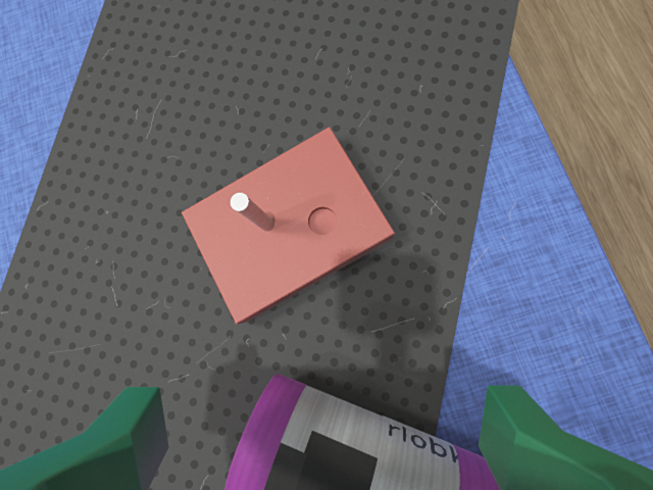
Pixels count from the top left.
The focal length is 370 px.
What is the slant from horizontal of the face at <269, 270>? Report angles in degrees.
0 degrees

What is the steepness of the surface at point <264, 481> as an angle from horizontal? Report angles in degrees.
11 degrees

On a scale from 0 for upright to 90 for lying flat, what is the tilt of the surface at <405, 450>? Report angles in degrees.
34 degrees

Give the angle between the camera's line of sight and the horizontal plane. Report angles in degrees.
79 degrees

